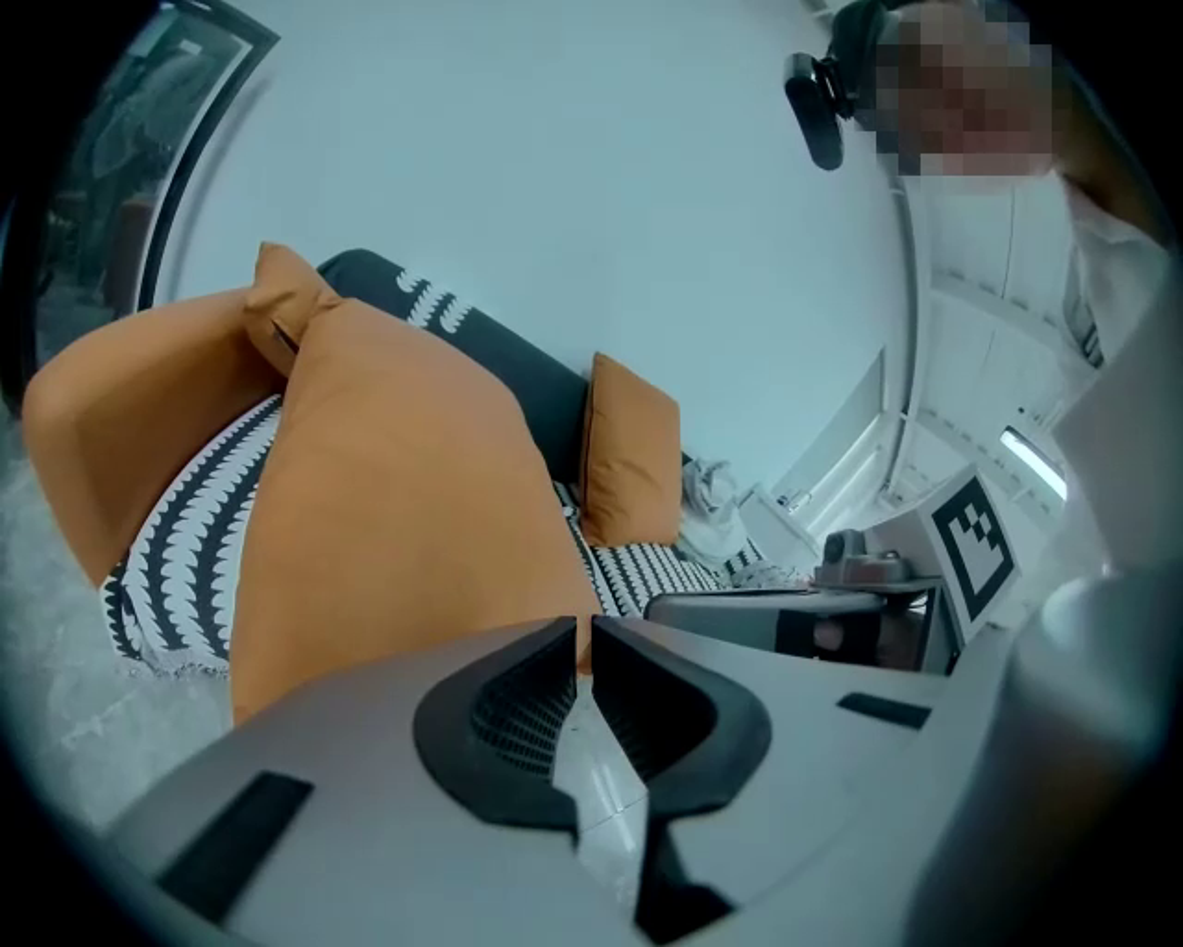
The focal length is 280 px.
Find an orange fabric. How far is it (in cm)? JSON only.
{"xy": [631, 485], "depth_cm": 72.2}
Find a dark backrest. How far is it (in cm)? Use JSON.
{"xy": [551, 396], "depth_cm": 76.7}
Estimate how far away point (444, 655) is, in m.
0.072
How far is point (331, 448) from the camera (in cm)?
16.6
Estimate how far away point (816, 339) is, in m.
1.081
